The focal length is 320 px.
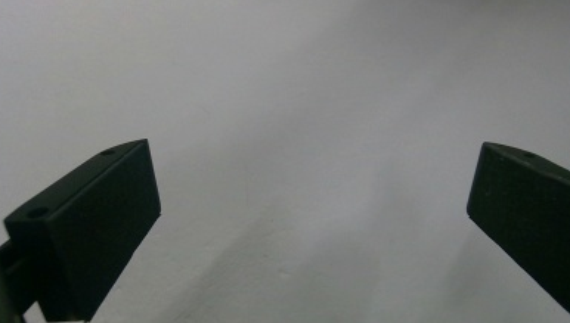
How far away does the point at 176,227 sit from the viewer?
0.138m

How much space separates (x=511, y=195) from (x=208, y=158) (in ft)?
0.406

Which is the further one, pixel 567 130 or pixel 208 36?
pixel 208 36

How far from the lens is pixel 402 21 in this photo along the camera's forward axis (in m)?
0.213

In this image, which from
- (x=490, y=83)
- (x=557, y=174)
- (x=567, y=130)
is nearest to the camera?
(x=557, y=174)

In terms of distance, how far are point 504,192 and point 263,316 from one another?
87 mm

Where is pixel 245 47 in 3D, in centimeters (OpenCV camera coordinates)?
(-2.5, -7.4, 20.7)

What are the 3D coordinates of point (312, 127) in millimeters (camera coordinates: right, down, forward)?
(14, -17, 165)

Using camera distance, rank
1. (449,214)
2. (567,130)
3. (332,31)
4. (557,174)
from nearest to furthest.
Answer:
(557,174), (449,214), (567,130), (332,31)

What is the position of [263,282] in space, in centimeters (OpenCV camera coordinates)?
(-0.8, 4.6, 12.3)

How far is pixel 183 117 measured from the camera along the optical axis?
17.5 centimetres

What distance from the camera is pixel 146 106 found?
0.182 metres

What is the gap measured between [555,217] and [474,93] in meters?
0.127

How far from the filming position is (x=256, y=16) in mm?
227

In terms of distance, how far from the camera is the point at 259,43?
20.9 cm

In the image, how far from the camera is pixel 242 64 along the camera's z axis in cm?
19.8

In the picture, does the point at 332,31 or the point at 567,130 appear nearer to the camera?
the point at 567,130

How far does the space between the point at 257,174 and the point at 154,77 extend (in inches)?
3.92

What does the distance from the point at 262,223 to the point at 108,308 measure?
0.215ft

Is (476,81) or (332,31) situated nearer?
(476,81)

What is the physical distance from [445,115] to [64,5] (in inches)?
11.46

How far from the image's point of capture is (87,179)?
0.230 feet

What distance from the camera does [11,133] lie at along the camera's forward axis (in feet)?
0.580
